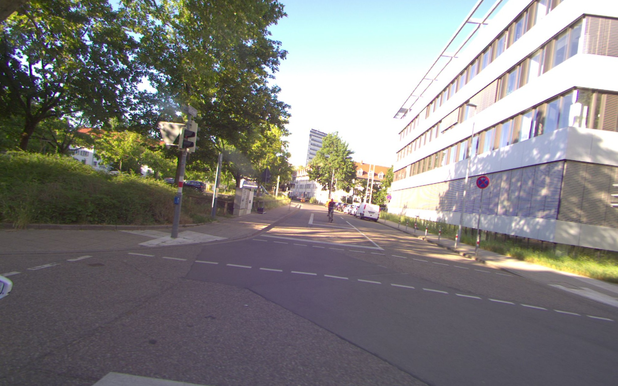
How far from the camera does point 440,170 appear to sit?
118ft

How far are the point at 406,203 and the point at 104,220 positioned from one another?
153 ft

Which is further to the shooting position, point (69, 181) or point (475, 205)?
point (475, 205)

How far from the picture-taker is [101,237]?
7476mm

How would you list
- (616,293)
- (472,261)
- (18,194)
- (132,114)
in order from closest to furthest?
(18,194) → (616,293) → (472,261) → (132,114)

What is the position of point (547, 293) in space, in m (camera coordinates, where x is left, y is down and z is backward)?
(-6.16, 2.31, -8.27)

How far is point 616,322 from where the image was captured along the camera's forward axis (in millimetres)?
6326

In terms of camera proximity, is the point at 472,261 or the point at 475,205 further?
the point at 475,205

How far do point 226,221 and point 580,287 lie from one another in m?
13.2

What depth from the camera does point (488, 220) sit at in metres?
23.7

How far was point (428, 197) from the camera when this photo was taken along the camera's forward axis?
39368mm

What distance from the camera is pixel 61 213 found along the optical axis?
771 centimetres

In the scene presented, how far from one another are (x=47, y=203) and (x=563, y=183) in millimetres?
21856

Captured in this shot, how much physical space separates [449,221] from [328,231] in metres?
19.2

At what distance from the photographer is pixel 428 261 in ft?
35.6

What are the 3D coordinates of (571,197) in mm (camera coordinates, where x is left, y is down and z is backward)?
(-13781, -222, -16774)

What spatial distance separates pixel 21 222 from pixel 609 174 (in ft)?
79.1

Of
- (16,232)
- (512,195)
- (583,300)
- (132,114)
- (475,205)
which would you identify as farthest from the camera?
(475,205)

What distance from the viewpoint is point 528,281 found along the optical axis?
996 centimetres

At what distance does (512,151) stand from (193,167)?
20.7 metres

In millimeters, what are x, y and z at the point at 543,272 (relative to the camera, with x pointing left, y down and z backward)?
(-8643, 2515, -11767)

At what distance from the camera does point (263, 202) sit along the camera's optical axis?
27.5 m
